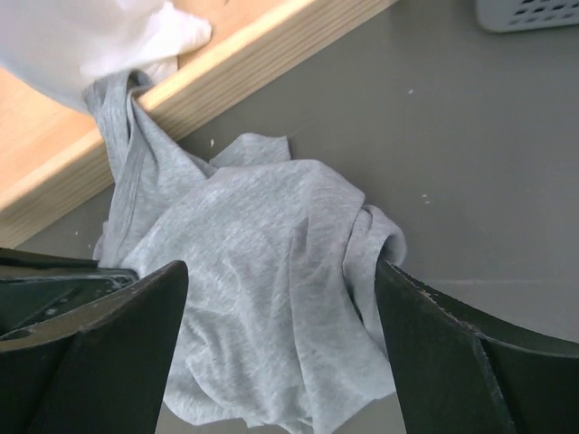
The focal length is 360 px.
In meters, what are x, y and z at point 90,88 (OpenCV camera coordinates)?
(-0.153, -0.102, 0.270)

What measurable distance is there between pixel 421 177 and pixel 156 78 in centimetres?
24.0

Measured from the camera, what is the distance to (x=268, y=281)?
0.709 feet

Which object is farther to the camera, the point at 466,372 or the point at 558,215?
the point at 558,215

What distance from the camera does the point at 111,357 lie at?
0.084 m

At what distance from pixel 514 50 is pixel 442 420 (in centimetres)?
27.2

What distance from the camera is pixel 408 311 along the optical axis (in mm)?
108

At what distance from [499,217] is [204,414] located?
0.234 metres

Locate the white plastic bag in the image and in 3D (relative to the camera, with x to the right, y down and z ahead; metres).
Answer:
(91, 37), at (-0.151, -0.140, 0.268)

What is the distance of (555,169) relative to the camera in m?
0.232

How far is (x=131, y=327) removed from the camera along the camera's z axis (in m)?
0.094

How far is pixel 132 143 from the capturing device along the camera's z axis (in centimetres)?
26.0

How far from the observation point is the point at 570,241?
22.2 cm

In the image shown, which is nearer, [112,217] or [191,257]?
[191,257]

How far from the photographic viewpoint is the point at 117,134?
26.6 cm

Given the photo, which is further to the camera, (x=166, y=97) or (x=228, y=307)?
(x=166, y=97)

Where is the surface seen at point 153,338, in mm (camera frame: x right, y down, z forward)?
(-42, 37, 109)

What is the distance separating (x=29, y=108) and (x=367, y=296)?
0.399 meters
